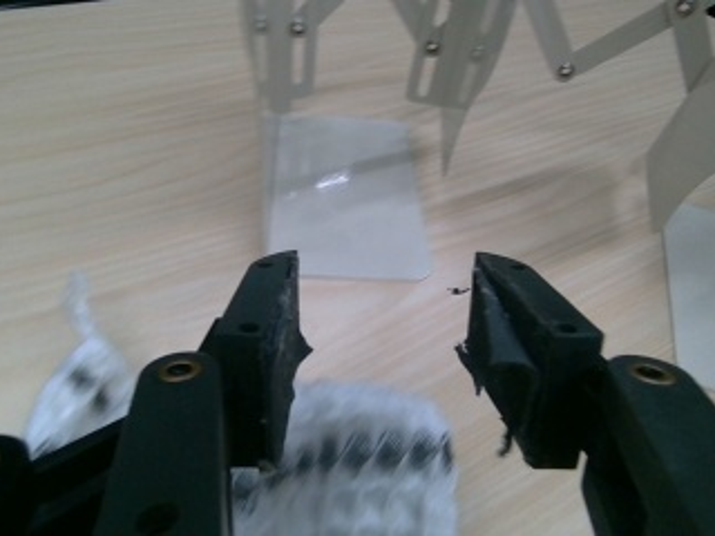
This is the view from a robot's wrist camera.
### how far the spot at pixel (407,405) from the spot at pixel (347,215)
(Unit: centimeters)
13.7cm

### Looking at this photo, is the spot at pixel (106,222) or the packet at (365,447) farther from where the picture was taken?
the spot at pixel (106,222)

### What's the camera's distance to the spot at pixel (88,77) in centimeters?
33.0cm

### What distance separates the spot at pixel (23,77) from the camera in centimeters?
32.1cm

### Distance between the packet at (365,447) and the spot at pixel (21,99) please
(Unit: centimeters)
31.7cm

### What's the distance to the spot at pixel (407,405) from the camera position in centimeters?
15.9cm

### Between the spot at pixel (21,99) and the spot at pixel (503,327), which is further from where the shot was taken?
the spot at pixel (21,99)

